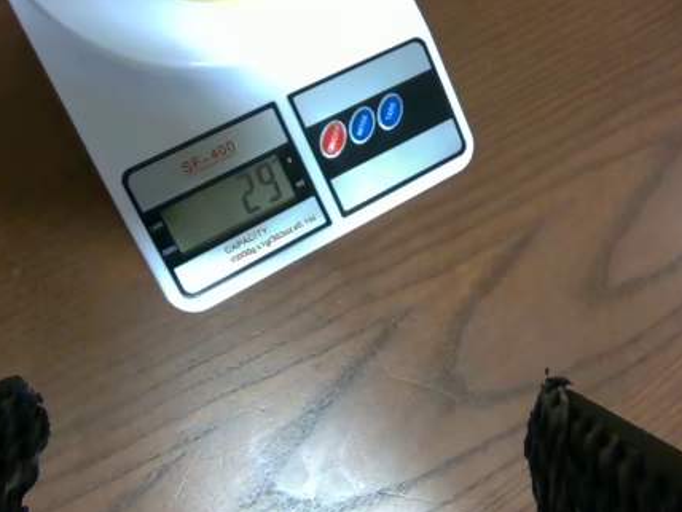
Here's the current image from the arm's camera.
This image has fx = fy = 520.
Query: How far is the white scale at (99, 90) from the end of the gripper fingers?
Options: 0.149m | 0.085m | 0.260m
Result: 0.149m
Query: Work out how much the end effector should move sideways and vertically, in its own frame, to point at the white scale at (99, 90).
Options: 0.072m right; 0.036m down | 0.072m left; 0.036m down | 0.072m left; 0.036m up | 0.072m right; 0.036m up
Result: 0.072m left; 0.036m up
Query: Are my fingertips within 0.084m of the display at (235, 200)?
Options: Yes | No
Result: No
